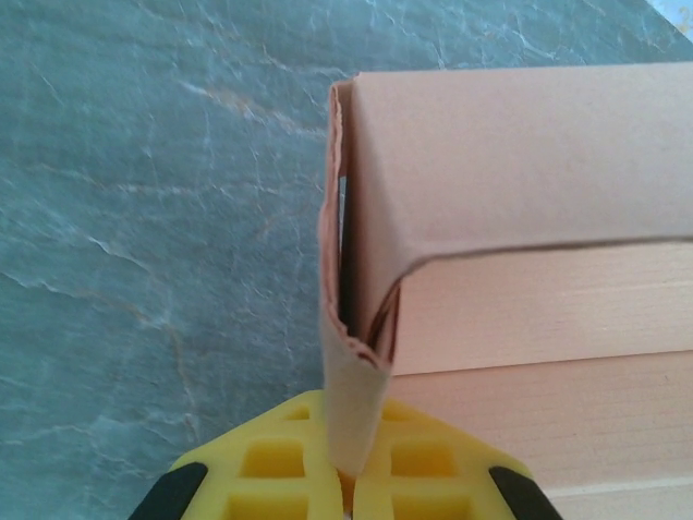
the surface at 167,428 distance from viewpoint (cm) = 15.2
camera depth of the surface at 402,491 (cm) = 5.8
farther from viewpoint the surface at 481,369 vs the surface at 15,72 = surface at 15,72
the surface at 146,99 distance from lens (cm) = 17.8
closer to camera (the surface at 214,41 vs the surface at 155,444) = surface at 155,444
